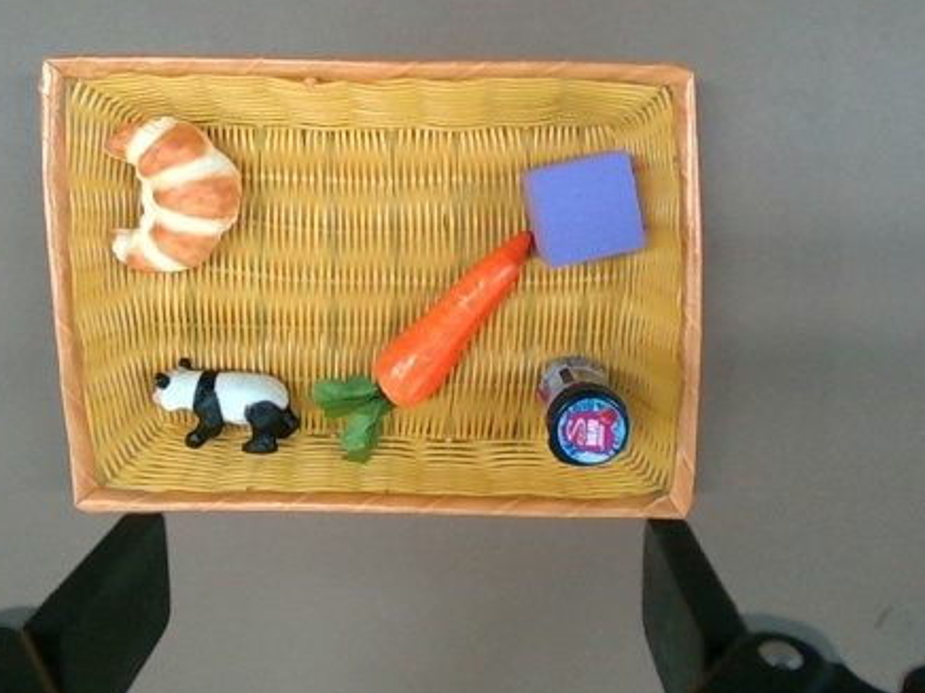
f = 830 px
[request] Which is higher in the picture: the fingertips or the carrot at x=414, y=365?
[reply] The carrot at x=414, y=365 is higher in the picture.
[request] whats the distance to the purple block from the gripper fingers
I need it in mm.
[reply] 356 millimeters away.
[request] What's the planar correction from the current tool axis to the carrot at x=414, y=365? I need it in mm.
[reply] Go 17 millimeters left and 39 millimeters down.
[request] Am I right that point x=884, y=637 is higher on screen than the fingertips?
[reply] No.
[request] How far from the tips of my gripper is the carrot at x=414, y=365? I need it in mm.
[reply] Estimated at 363 millimeters.
